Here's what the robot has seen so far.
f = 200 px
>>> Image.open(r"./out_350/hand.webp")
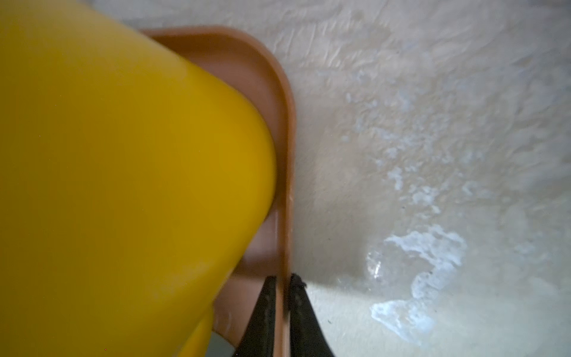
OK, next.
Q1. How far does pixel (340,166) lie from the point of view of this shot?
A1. around 9.3 cm

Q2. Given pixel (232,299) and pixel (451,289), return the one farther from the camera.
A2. pixel (232,299)

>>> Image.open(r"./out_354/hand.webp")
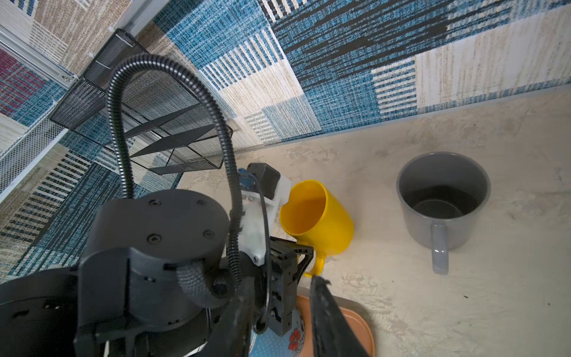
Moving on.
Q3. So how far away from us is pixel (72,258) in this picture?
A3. around 59.5 cm

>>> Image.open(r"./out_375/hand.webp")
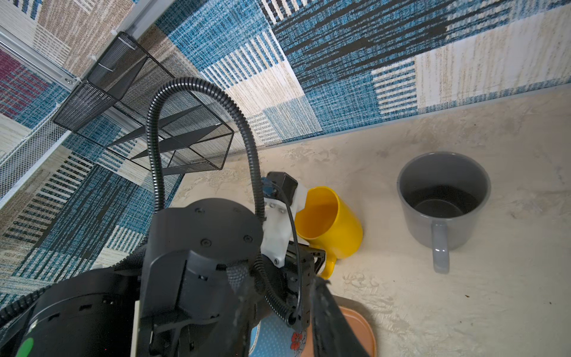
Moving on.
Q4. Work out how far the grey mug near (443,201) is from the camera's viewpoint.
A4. around 29.5 cm

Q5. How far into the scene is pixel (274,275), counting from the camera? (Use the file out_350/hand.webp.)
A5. around 10.6 cm

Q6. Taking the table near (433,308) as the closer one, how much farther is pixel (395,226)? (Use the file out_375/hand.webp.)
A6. around 6.8 cm

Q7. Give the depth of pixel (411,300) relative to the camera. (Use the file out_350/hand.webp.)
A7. around 9.8 cm

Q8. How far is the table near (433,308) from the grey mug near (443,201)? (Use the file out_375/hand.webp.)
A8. around 13.7 cm

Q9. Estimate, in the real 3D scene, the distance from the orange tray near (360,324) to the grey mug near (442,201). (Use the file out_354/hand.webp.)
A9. around 20.3 cm

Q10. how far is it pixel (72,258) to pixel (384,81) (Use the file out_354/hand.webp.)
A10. around 93.6 cm

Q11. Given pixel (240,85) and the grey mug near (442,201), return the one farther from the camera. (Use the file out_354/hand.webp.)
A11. pixel (240,85)

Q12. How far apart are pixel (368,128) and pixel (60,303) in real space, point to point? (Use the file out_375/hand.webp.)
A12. around 49.6 cm

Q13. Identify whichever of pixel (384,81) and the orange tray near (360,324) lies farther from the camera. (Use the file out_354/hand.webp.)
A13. pixel (384,81)

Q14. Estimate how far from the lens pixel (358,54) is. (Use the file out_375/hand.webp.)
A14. around 36.3 cm

